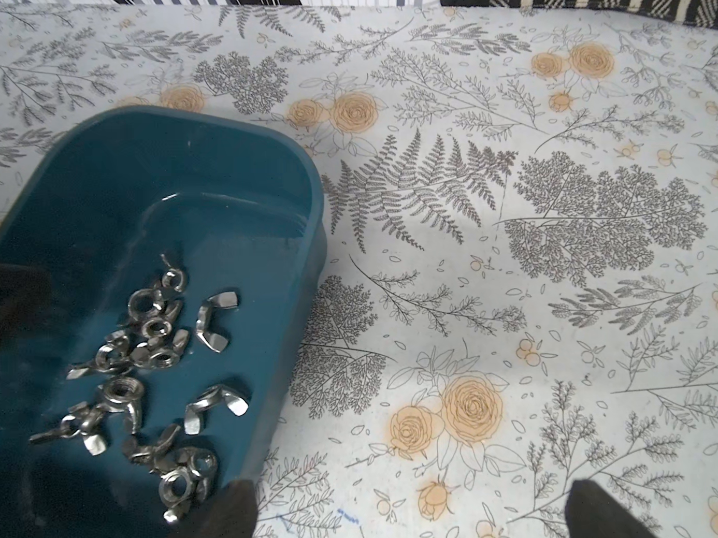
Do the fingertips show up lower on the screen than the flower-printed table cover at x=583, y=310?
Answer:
yes
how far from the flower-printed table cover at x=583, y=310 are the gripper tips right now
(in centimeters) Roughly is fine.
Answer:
19
